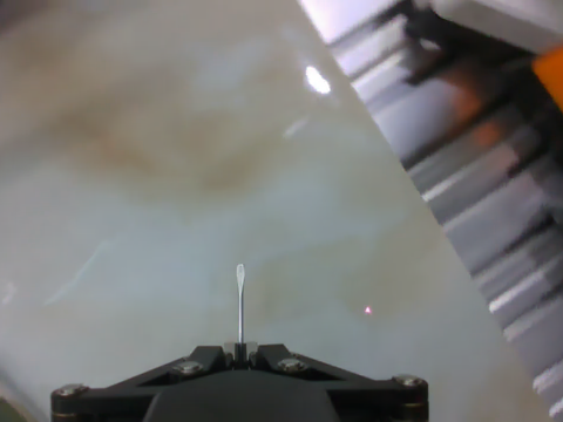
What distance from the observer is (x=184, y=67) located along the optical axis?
0.30 m

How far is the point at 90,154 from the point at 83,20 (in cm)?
7.4

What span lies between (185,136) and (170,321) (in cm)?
10.7

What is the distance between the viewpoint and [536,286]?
347 mm

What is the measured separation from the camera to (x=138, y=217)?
0.30 m

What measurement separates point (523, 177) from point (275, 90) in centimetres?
16.6

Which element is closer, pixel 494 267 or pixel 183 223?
pixel 183 223

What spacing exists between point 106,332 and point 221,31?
18.4 cm

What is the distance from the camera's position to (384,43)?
322 millimetres

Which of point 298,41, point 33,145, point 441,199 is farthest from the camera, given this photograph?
point 441,199

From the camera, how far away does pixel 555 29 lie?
0.884 feet

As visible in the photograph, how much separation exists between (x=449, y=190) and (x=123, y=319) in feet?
0.69

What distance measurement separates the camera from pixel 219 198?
1.004ft

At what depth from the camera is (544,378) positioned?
35.0 cm

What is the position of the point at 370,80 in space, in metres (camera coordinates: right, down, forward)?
(0.053, -0.079, 0.322)

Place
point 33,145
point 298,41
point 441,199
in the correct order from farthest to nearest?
point 441,199 > point 298,41 > point 33,145

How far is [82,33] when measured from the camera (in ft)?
0.94

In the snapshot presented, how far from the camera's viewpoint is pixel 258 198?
310mm

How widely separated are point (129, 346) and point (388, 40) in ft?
0.78

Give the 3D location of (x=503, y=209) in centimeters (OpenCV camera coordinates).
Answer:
(13.8, -0.1, 34.1)

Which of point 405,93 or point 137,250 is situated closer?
point 137,250

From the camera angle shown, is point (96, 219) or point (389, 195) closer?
point (96, 219)

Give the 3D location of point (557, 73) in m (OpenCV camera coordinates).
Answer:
(0.146, -0.073, 0.290)
